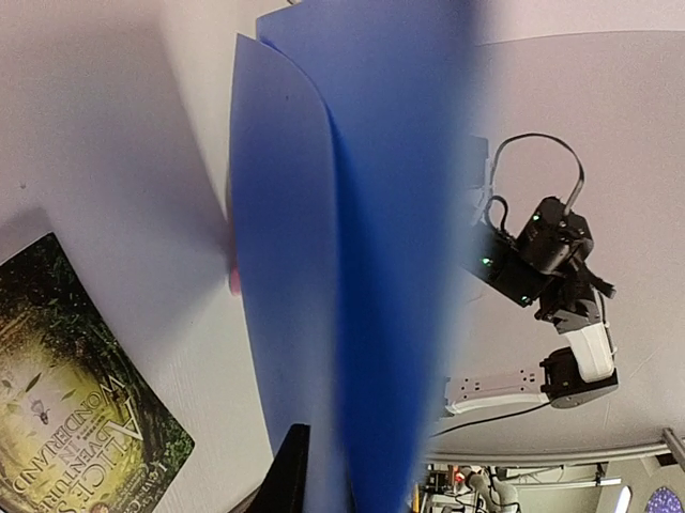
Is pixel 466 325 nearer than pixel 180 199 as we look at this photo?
No

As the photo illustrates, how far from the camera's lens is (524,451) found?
2.453 feet

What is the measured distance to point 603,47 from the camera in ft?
2.06

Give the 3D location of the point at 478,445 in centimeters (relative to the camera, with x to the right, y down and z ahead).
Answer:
(37.8, 50.7, 80.2)

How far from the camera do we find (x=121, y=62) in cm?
24.7

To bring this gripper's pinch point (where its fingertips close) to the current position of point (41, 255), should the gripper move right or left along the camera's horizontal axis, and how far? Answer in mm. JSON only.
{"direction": "left", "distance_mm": 186}

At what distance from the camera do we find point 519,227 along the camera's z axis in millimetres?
763

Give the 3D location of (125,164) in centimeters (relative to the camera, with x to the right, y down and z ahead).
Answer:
(-16.8, -7.0, 25.7)

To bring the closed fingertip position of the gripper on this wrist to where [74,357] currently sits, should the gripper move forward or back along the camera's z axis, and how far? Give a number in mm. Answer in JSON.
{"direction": "forward", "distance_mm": 100}

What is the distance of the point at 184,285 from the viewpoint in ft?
1.01

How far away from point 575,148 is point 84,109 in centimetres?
89.4

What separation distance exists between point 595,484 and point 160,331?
3187 mm

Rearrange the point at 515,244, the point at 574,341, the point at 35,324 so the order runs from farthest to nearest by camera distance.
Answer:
1. the point at 574,341
2. the point at 515,244
3. the point at 35,324

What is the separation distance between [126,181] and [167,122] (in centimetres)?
7.5

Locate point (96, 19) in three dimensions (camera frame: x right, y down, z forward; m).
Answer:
(-0.199, -0.193, 0.219)

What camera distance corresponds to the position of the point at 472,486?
6.245 feet

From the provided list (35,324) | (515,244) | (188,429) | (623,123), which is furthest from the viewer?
(623,123)

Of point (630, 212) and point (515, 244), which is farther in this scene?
point (630, 212)

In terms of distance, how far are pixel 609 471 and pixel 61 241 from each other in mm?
3312

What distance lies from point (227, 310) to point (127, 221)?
14.2cm

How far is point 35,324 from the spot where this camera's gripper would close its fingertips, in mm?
202

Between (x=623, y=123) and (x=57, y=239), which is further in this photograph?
(x=623, y=123)

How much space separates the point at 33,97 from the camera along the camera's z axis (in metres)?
0.18

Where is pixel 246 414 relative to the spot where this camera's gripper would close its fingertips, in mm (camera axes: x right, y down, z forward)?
(-94, 126, 267)

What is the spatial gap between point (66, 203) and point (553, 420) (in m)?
1.00

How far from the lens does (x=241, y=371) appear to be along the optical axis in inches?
14.29

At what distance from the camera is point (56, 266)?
18.9 cm
